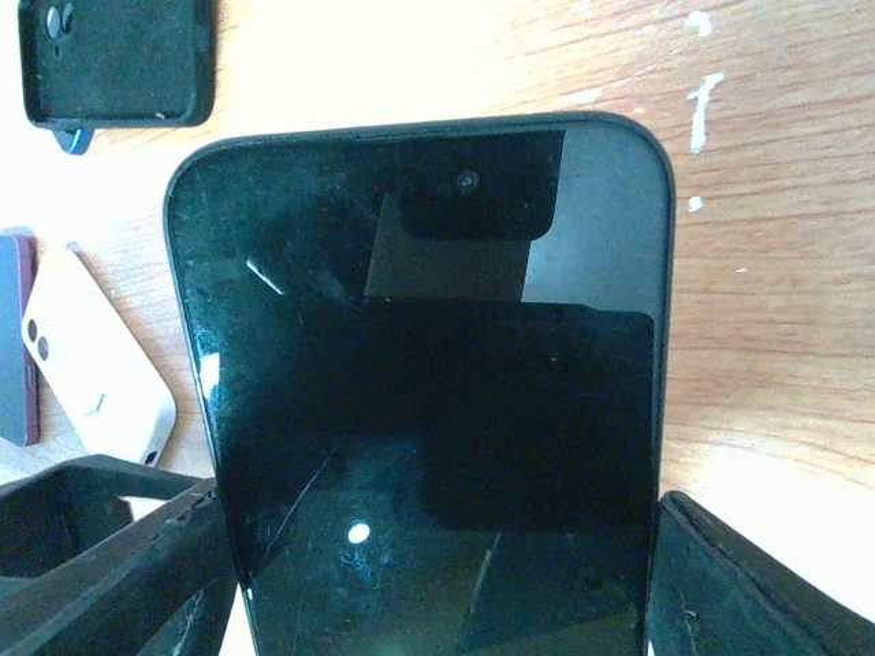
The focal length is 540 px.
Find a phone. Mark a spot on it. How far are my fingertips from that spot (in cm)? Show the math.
Where the fingertips would meet: pixel (445, 507), depth ≈ 9.6 cm
Phone: pixel (25, 422), depth ≈ 36.0 cm
Ahead = object depth - fingertip depth = 36.0 - 9.6 = 26.4 cm
Right of the fingertips ≈ -28.2 cm
Down from the fingertips ≈ 3.4 cm
Distance = sqrt(ahead^2 + right^2 + down^2) = sqrt(26.4^2 + (-28.2)^2 + 3.4^2) = 38.8 cm
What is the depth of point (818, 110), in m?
0.13
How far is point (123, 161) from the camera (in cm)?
29.8
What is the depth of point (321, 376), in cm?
8.1
